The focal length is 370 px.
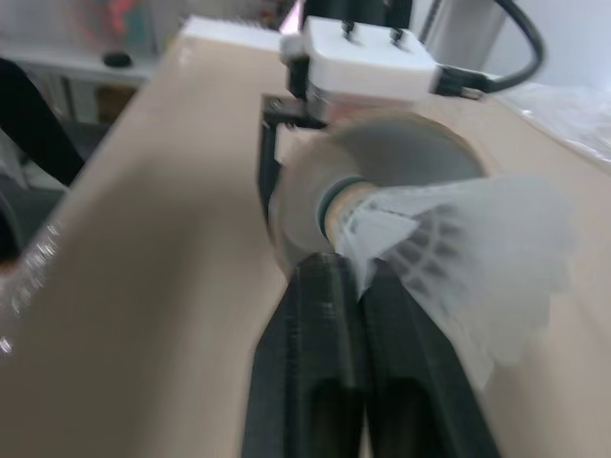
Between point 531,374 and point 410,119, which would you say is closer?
point 410,119

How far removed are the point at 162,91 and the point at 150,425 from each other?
1.018 ft

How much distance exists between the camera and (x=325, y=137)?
0.375ft

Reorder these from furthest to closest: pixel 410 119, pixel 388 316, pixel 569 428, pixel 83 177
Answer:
pixel 83 177 > pixel 569 428 > pixel 410 119 > pixel 388 316

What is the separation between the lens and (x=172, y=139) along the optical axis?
29.4 centimetres

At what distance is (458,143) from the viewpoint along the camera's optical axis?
11.5 centimetres

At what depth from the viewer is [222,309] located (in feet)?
0.60

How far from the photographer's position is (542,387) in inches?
7.40

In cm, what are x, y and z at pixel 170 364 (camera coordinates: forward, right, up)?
(15.8, -5.7, -5.5)

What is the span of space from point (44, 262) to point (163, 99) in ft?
0.69

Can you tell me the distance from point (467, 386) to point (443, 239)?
0.05 metres

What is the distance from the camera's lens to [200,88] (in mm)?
377

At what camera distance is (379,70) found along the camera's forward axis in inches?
5.09

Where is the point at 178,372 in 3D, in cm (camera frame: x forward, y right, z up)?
(15.6, -5.3, -5.8)

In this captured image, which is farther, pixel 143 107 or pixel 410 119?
pixel 143 107

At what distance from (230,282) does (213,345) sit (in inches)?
1.50

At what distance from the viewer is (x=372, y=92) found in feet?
0.44

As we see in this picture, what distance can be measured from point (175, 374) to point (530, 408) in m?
0.17

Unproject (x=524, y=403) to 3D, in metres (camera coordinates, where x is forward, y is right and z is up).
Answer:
(0.180, 0.106, -0.082)

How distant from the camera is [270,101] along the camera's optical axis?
17.3cm

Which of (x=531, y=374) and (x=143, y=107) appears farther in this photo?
(x=143, y=107)

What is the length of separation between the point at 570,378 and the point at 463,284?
14.5 cm

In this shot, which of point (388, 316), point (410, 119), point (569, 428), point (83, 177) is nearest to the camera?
point (388, 316)
